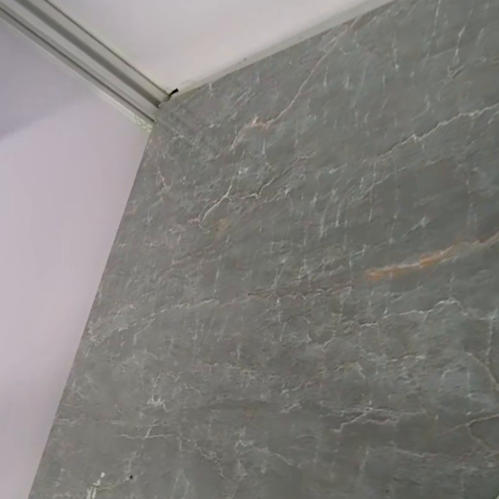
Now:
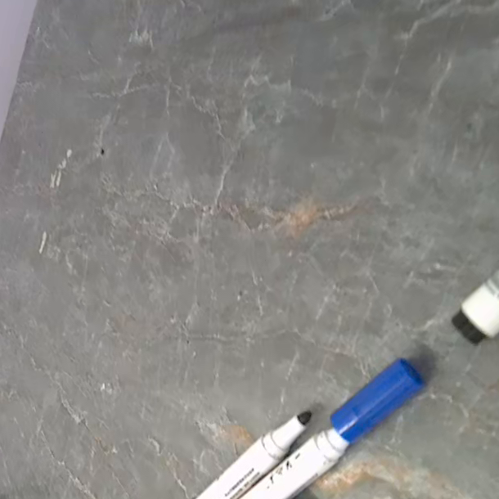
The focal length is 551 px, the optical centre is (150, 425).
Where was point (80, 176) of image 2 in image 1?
[113, 493]
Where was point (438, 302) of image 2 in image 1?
out of view
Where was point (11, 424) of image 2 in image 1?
out of view
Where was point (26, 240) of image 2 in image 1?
out of view
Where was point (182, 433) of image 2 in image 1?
out of view
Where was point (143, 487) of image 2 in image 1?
out of view
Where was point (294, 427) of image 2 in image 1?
out of view
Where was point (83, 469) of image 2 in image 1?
out of view
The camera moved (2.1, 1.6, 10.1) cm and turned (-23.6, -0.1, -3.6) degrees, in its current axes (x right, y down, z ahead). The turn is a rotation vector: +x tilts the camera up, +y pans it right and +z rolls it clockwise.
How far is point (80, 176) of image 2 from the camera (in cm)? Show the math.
In image 1: (113, 493)
Lens distortion: small, but non-square pixels can throw off triangulation
Depth by eye ≈ 41.9 cm
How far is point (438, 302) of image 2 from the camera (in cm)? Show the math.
In image 1: out of view, so can't triangulate
Depth by eye ≈ 20.1 cm
